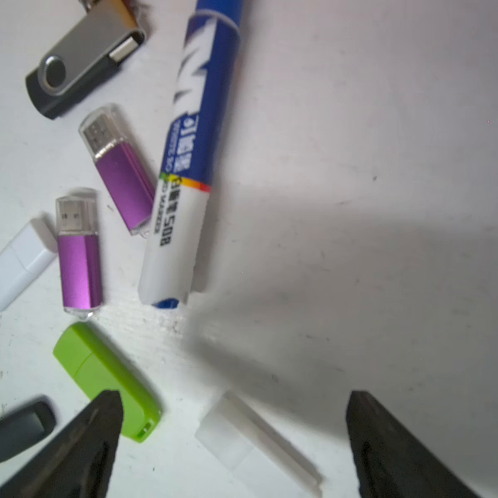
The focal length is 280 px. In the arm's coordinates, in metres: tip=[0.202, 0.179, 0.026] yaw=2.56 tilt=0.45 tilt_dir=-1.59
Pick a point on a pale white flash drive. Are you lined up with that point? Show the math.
Pale white flash drive: at (254, 440)
Spot straight below the gripper: (240, 373)
Offset right in the picture ≈ 0.006 m
Offset up in the picture ≈ -0.024 m
Picture right, in the arm's axes = (cos(yaw), sin(yaw)) = (cos(2.56), sin(2.56)) = (-0.836, 0.549)
Picture up, in the arm's axes = (-sin(yaw), cos(yaw)) = (-0.549, -0.836)
Move = offset right × picture right + offset up × picture up = 0.006 × (-0.836, 0.549) + (-0.024) × (-0.549, -0.836) = (0.008, 0.023) m
New position = tip + move = (0.202, 0.179) + (0.008, 0.023) = (0.210, 0.202) m
Length of the move = √(0.008² + 0.023²) = 0.024 m
Lined up (within 0.02 m)? 0.024 ≥ 0.02, so no
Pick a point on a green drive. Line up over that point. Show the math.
Green drive: at (103, 371)
Spot straight below the gripper: (240, 373)
Offset right in the picture ≈ -0.061 m
Offset up in the picture ≈ -0.003 m
Picture right, in the arm's axes = (cos(yaw), sin(yaw)) = (cos(2.56), sin(2.56)) = (-0.836, 0.549)
Picture up, in the arm's axes = (-sin(yaw), cos(yaw)) = (-0.549, -0.836)
Move = offset right × picture right + offset up × picture up = -0.061 × (-0.836, 0.549) + (-0.003) × (-0.549, -0.836) = (0.053, -0.031) m
New position = tip + move = (0.202, 0.179) + (0.053, -0.031) = (0.255, 0.148) m
Length of the move = √(0.053² + (-0.031)²) = 0.061 m
Lined up before moving (within 0.02 m)? 0.061 ≥ 0.02, so no
